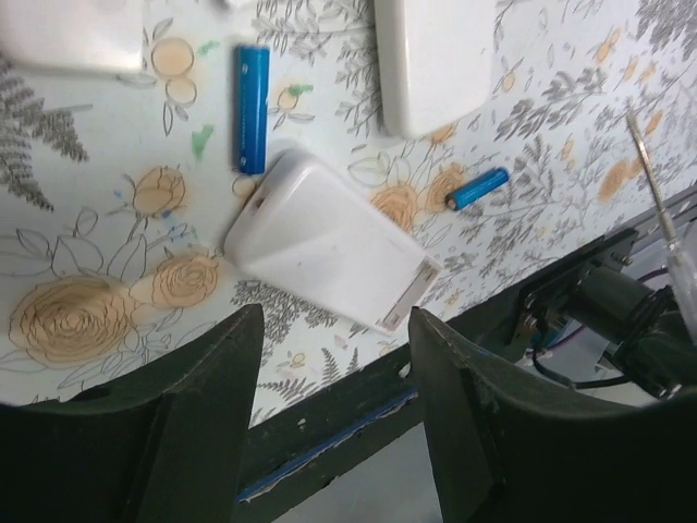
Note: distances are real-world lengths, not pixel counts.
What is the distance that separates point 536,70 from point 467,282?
5.62 inches

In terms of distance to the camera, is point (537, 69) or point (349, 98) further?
point (537, 69)

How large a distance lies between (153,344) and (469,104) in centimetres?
17.3

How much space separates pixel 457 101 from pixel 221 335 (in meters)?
0.141

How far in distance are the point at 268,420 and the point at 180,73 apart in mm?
199

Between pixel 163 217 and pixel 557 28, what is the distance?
223mm

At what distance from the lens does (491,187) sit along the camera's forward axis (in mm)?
248

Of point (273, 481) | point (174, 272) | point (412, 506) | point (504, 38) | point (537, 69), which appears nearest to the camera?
point (174, 272)

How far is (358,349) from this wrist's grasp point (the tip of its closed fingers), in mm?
126

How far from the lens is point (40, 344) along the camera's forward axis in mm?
152

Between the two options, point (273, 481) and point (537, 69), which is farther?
point (273, 481)

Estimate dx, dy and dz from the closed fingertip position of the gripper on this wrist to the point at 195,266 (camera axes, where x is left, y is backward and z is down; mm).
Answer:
(57, -23, -18)

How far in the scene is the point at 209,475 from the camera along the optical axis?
9.2 cm

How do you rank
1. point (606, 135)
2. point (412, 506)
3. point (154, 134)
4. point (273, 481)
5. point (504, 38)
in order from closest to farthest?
point (154, 134) < point (504, 38) < point (273, 481) < point (606, 135) < point (412, 506)

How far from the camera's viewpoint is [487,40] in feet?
0.580

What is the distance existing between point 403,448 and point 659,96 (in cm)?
36.8

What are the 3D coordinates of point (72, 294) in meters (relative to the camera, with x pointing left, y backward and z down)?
(0.094, -0.149, 0.010)

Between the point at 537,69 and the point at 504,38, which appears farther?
the point at 537,69

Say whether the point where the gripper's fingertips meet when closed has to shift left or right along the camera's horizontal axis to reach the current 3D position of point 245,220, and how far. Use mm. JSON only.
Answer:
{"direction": "left", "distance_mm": 35}

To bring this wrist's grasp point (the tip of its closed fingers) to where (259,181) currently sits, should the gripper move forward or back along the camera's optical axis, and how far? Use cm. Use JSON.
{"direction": "forward", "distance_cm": 2.1}

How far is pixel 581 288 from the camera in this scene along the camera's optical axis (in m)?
0.408

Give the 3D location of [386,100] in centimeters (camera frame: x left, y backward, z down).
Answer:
(-1.9, -17.5, -6.8)

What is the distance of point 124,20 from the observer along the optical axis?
11.5 cm

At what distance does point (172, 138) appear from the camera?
143mm

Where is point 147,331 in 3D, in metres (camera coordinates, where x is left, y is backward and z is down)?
(0.079, -0.175, 0.027)

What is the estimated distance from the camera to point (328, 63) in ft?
0.528

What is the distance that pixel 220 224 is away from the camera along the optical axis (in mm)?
170
